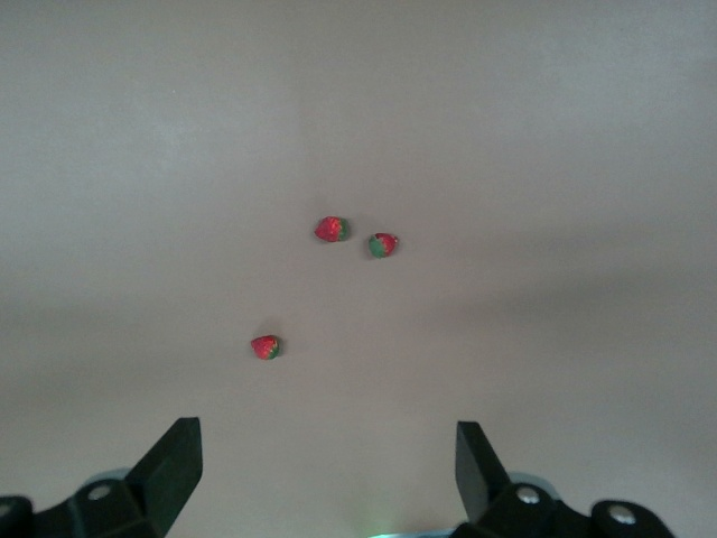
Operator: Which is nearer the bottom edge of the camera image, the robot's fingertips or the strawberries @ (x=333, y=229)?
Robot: the robot's fingertips
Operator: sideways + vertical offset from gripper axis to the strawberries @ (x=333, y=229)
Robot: left: 0.020 m, then up: 0.067 m
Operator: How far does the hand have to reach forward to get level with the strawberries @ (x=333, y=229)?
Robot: approx. 0.377 m
